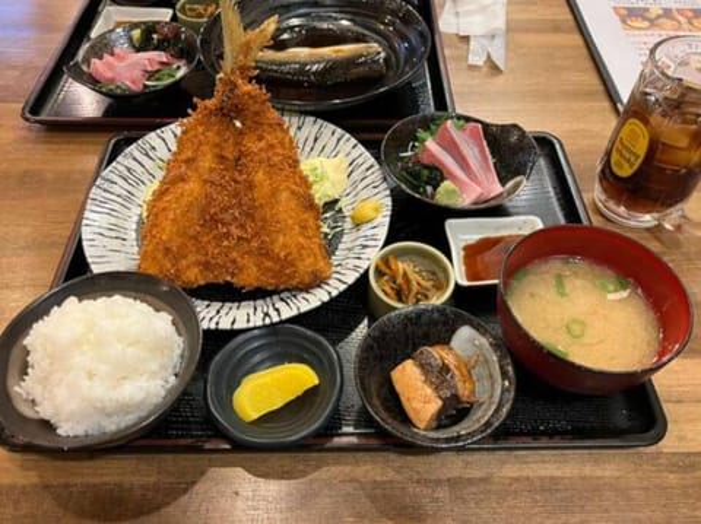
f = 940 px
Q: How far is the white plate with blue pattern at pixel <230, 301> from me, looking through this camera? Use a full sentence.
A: From the viewpoint of this photo, the white plate with blue pattern at pixel <230, 301> is 24.5 in away.
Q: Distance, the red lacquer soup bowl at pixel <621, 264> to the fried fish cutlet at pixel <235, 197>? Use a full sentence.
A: distance from the red lacquer soup bowl at pixel <621, 264> to the fried fish cutlet at pixel <235, 197> is roughly 10.2 in
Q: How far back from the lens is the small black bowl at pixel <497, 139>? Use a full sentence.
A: The estimated depth of the small black bowl at pixel <497, 139> from the camera is 27.7 in.
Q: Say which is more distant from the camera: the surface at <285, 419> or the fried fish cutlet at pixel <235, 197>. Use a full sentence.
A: Of the surface at <285, 419> and the fried fish cutlet at pixel <235, 197>, the more distant from the viewpoint is the fried fish cutlet at pixel <235, 197>.
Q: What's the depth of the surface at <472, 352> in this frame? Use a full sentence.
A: From the look of it, the surface at <472, 352> is 22.3 in from the camera.
